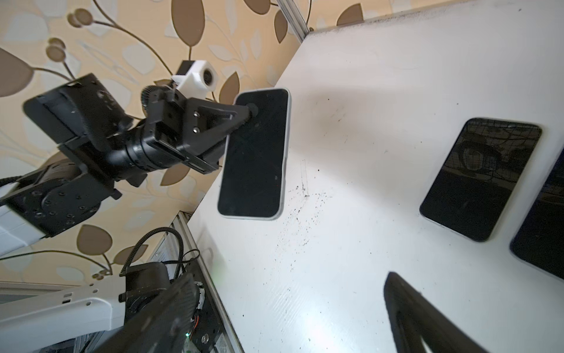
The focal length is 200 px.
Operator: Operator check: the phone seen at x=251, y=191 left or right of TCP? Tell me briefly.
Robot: Left, that's it.
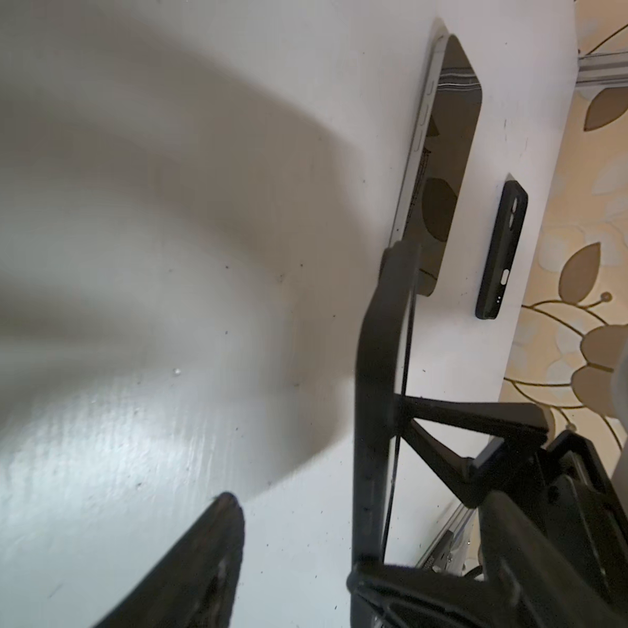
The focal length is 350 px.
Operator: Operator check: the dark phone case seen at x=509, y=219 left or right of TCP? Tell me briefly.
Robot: Right, that's it.
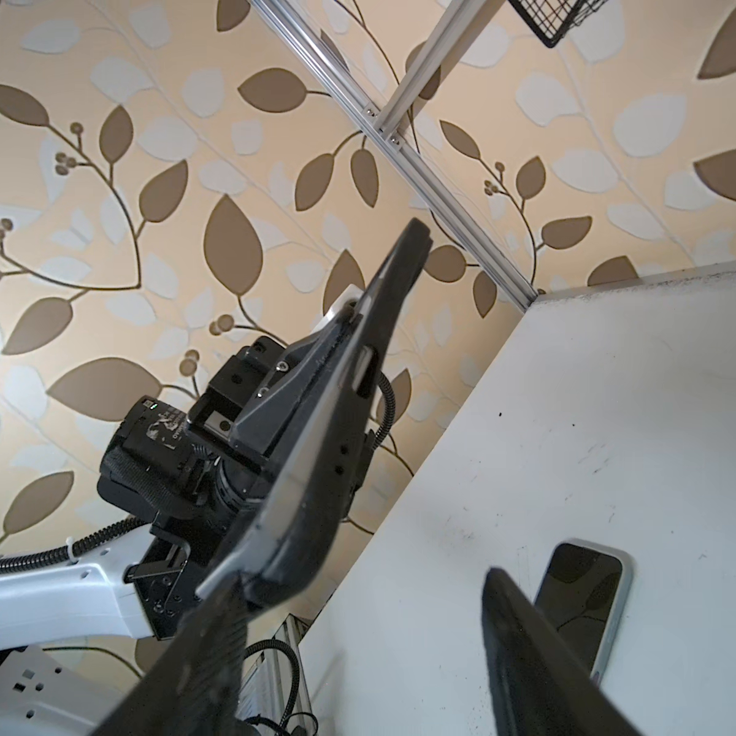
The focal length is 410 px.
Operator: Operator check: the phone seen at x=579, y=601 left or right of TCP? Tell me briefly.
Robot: Right, that's it.
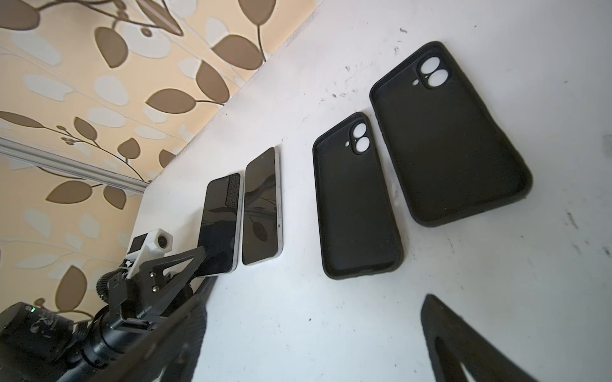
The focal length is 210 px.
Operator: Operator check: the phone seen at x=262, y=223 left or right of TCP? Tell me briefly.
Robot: Left, that's it.
